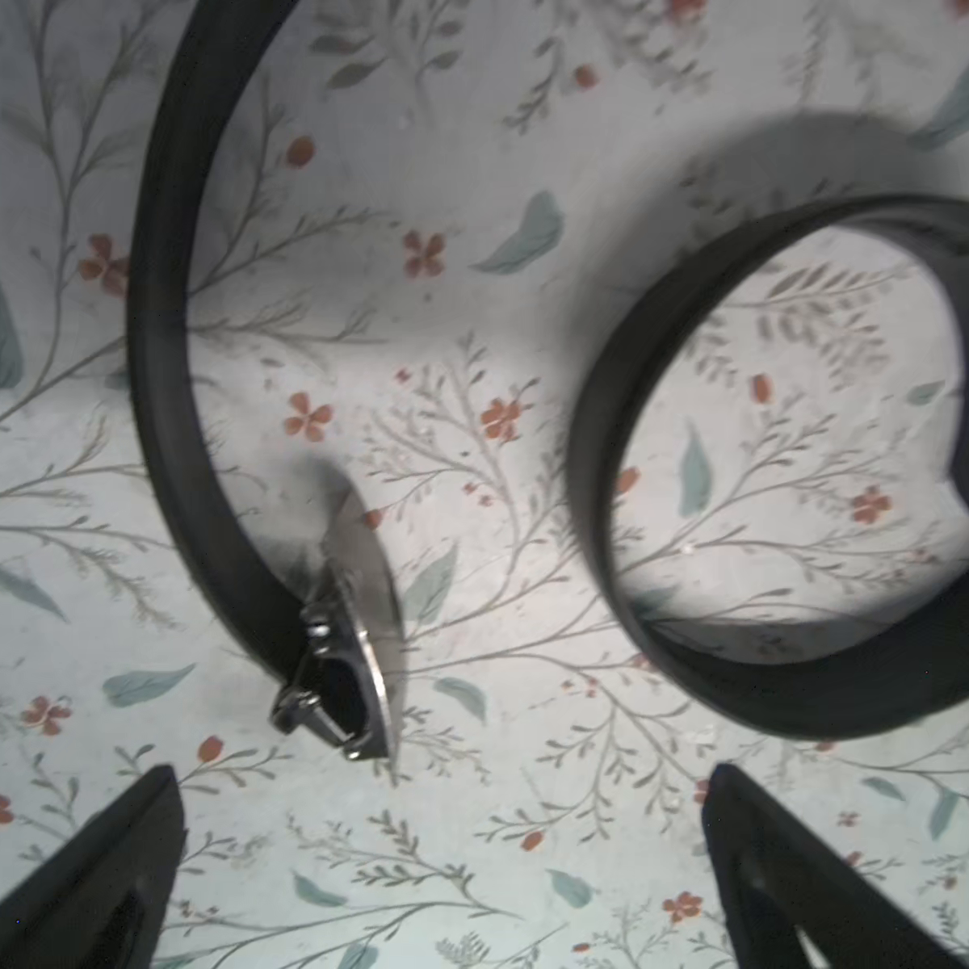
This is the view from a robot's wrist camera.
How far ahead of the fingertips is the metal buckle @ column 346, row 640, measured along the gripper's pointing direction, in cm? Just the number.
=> 4.4
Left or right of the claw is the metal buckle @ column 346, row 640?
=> left
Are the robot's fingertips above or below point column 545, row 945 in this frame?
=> above
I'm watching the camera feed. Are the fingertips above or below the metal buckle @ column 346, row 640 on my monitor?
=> below
